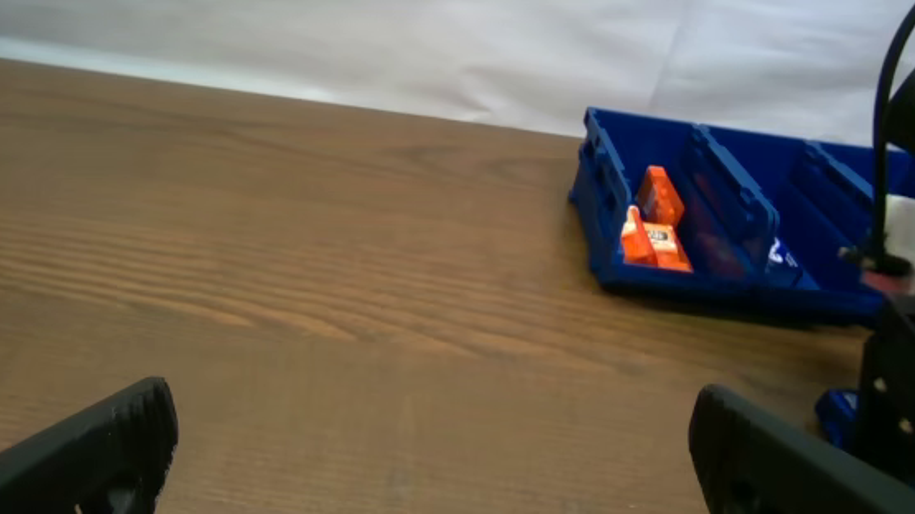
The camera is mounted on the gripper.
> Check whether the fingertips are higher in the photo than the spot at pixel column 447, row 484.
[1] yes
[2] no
[1]
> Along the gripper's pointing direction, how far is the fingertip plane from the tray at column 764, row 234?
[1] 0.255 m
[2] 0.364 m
[1]
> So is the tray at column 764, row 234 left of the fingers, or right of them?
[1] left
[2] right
[2]
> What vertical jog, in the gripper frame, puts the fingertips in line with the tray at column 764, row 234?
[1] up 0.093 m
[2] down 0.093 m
[2]
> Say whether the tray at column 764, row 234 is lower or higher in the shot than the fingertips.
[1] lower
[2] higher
[2]
